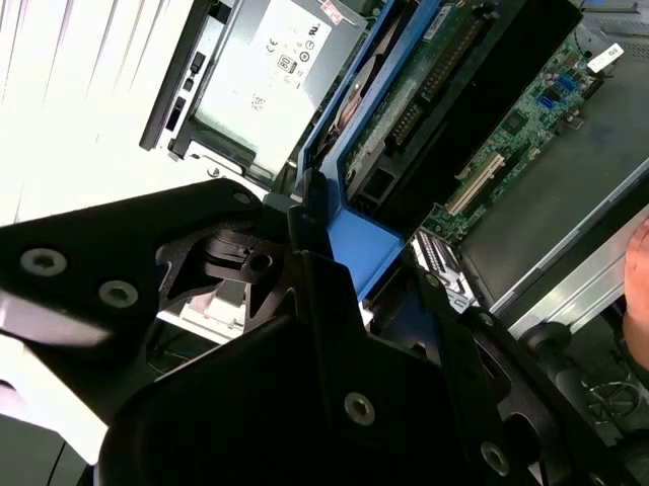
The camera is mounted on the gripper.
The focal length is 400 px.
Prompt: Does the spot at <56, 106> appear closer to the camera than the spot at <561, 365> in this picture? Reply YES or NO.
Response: YES

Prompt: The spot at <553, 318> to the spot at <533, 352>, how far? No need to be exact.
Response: 63 millimetres

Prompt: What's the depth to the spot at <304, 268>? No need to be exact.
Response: 93 millimetres

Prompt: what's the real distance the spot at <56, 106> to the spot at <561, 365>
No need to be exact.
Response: 742 millimetres

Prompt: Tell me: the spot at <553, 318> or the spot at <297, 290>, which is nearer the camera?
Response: The spot at <297, 290>

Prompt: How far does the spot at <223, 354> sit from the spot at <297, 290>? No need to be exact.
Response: 25 millimetres

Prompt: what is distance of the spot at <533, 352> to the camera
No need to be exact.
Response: 614 millimetres

